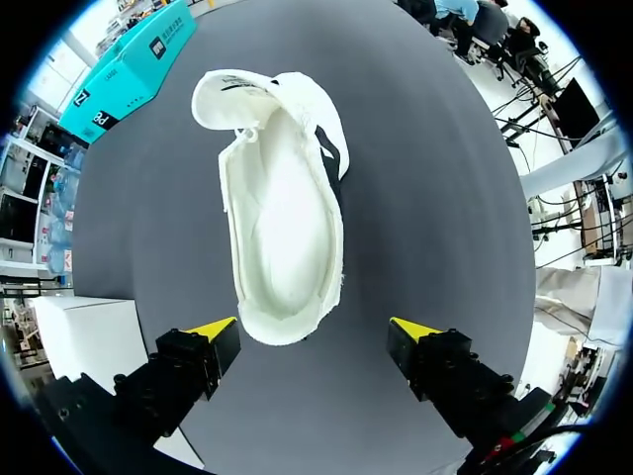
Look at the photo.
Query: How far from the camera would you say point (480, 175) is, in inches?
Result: Approx. 9.1 in.
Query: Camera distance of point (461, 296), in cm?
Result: Approx. 21.6 cm.
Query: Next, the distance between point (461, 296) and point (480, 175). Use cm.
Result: Approx. 18.2 cm.
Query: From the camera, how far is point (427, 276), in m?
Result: Approx. 0.219 m.
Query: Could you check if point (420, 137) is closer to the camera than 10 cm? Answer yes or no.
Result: No.
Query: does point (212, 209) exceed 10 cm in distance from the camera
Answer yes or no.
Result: Yes.
